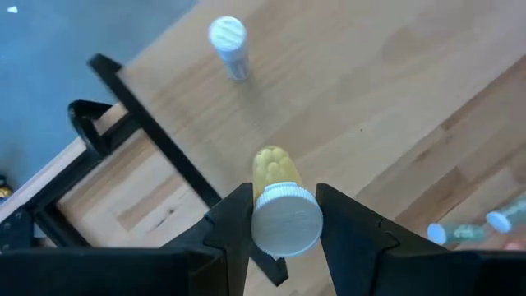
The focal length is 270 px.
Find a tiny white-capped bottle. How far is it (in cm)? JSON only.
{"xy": [228, 39], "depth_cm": 13.6}
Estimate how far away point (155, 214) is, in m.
0.362
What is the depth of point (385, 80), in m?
0.207
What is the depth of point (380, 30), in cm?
20.5
